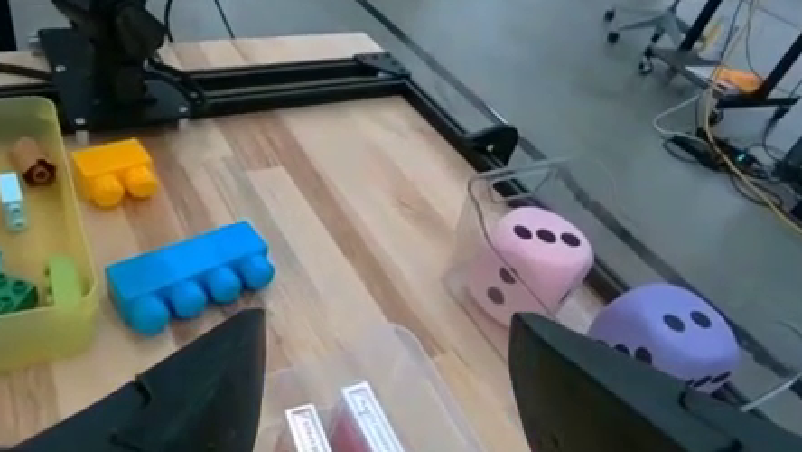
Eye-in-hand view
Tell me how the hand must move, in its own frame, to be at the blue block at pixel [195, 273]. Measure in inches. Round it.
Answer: left 5 inches, down 5 inches, forward 13 inches
